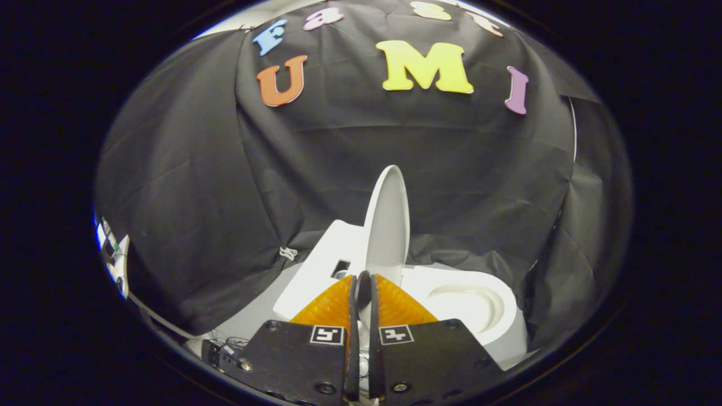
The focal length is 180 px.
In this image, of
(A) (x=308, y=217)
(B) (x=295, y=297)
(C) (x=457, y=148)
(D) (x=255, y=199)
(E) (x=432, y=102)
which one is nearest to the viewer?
(B) (x=295, y=297)

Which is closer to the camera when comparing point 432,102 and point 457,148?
point 432,102

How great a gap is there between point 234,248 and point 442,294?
3.781 ft

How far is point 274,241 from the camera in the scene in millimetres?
1152

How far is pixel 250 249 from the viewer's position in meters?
0.992

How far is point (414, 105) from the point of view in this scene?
654mm

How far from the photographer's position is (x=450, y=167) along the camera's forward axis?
2.629 ft

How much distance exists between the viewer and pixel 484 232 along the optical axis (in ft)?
3.062

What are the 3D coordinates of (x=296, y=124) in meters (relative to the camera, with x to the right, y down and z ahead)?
(-0.379, -0.510, 0.848)

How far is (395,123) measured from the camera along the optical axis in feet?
2.421

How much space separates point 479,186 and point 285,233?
129.5 cm

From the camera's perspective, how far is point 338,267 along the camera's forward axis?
1.356 feet

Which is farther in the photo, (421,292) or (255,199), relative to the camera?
(255,199)

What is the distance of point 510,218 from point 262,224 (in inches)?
60.79

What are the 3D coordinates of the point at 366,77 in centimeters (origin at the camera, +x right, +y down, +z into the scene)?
(0.3, -66.6, 61.5)

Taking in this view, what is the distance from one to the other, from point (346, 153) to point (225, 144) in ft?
2.348

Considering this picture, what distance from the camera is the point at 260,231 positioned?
41.26 inches
